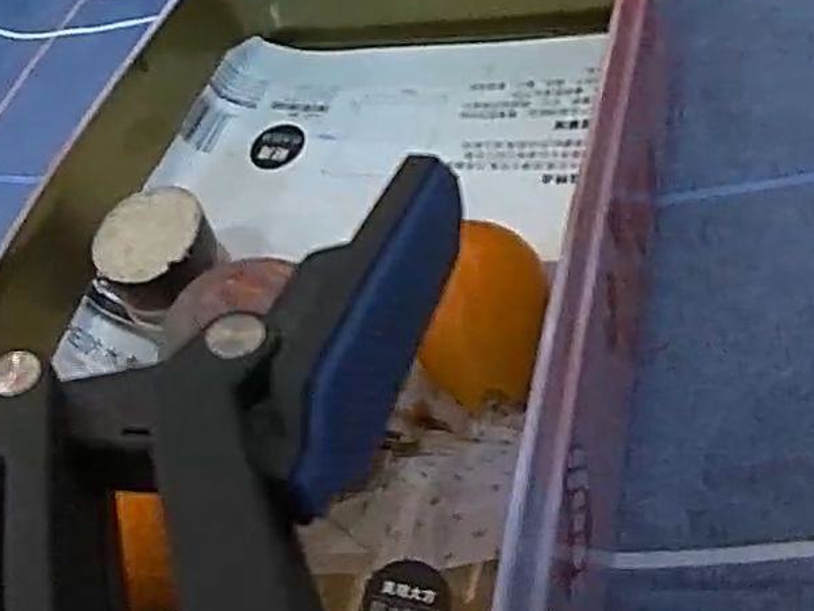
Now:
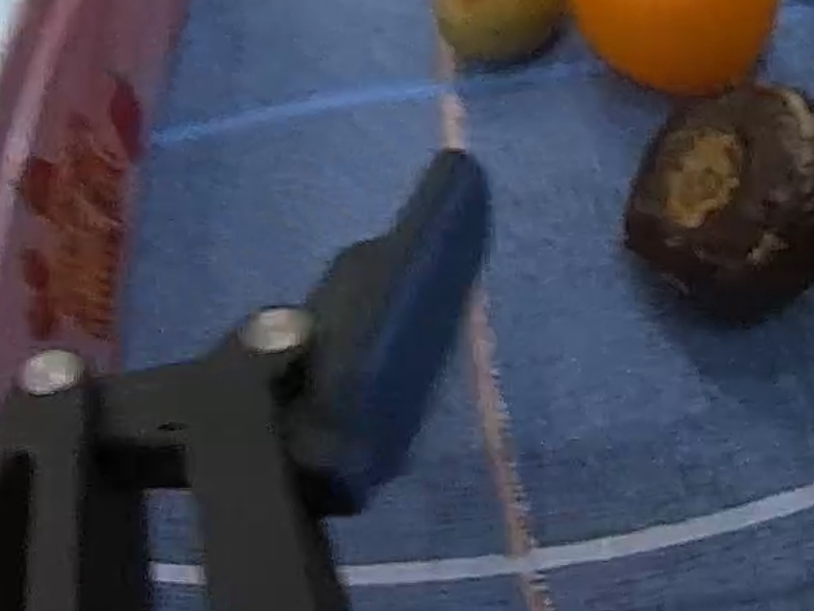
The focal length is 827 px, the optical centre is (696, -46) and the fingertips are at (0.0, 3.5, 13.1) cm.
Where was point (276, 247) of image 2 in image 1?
[808, 287]
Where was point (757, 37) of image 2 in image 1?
out of view
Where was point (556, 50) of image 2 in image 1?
out of view
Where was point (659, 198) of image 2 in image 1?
out of view
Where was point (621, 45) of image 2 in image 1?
out of view
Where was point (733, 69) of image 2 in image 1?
out of view
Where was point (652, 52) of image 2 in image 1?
out of view
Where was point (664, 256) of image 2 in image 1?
out of view
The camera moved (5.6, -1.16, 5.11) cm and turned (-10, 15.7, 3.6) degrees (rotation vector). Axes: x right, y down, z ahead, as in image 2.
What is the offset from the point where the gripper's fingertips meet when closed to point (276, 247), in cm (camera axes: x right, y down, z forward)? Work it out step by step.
In image 1: (808, 287)
Lens distortion: too large to triangulate
Depth by eye ~ 13.2 cm
Right of the camera ~ -7.8 cm
Down from the camera ~ 5.4 cm
From the fingertips = (right, down, depth) - fingertips = (-7.8, 5.4, 13.2) - (0.0, 3.5, 13.1) = (-7.8, 1.9, 0.1) cm
Between the fingers? no
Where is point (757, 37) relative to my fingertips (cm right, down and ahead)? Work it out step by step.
In image 1: out of view, so can't triangulate
Depth by eye ~ 14.8 cm
Right of the camera = (x - centre x) * depth / focal length = (757 - 696) * 14.8 / 827 = 1.1 cm
Down from the camera = (y - centre y) * depth / focal length = (37 - (-46)) * 14.8 / 827 = 1.5 cm
From the fingertips = (right, down, depth) - fingertips = (1.1, 1.5, 14.8) - (0.0, 3.5, 13.1) = (1.1, -2.0, 1.7) cm
Between the fingers? no
